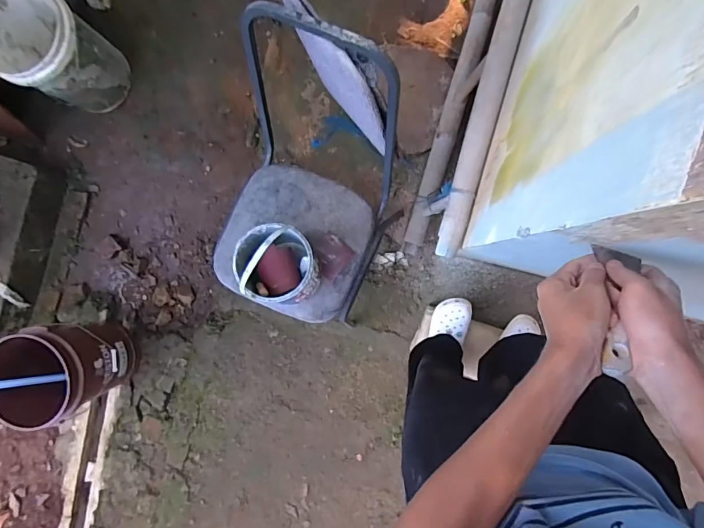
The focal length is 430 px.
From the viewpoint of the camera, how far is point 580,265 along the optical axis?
46.3 cm

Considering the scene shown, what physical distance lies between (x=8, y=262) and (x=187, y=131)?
81.4cm

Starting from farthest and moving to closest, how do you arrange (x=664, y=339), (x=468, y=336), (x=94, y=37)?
(x=94, y=37) → (x=468, y=336) → (x=664, y=339)

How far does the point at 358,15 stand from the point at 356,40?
3.173 feet

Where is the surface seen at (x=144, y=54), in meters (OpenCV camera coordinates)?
(-0.791, -0.799, 1.697)

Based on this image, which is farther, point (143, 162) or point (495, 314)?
point (143, 162)

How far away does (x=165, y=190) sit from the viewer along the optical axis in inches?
67.37

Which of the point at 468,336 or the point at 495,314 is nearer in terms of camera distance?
the point at 468,336

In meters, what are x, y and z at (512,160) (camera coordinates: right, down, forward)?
(0.298, -0.190, 0.790)

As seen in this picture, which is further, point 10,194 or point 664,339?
point 10,194

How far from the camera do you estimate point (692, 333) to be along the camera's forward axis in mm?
1439

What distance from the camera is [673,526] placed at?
0.339 metres

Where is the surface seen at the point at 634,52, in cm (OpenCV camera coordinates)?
(26.0, -19.4, 39.1)

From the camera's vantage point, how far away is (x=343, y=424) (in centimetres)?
161.3

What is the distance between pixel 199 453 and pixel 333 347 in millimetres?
669

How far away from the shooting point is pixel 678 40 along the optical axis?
318mm

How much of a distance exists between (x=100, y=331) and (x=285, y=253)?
89.9cm

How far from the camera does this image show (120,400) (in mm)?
1694

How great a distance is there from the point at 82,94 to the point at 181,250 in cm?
62.7

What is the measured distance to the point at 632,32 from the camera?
0.411m

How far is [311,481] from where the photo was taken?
1626 millimetres

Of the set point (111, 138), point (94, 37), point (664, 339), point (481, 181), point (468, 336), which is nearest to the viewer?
point (664, 339)

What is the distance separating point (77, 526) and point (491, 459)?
202.2cm
